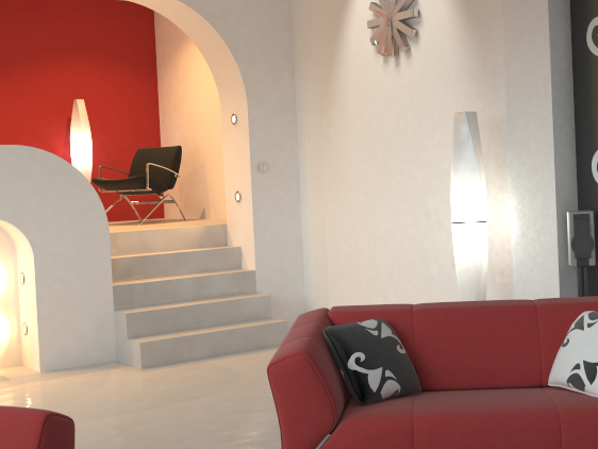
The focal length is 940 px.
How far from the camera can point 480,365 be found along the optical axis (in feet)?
14.4

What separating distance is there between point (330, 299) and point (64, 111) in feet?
13.4

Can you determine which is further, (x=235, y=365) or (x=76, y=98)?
(x=76, y=98)

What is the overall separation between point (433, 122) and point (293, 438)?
3634 mm

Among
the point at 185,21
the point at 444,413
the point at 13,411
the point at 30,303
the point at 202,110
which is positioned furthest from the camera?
the point at 202,110

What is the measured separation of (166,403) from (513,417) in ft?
9.53

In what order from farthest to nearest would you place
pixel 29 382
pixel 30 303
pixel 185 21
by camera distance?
pixel 185 21 → pixel 30 303 → pixel 29 382

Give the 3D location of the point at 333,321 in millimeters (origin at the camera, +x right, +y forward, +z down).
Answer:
(170, 4590, 471)

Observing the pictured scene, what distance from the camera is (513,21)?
19.5 ft

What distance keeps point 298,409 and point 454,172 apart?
267 cm

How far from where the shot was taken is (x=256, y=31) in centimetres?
837

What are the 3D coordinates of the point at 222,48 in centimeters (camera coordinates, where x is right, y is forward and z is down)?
(-66, 830, -154)

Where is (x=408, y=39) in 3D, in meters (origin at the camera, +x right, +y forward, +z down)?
(0.84, 7.17, -1.42)

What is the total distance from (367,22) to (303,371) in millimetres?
4264

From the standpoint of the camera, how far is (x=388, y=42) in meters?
7.26

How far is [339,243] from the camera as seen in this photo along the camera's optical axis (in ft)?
26.7

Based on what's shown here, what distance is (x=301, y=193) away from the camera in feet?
28.3

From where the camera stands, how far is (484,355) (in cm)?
440

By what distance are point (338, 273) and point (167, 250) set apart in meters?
1.55

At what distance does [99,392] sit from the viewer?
260 inches

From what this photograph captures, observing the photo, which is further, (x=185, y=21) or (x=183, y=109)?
(x=183, y=109)

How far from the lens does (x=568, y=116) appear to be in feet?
19.0
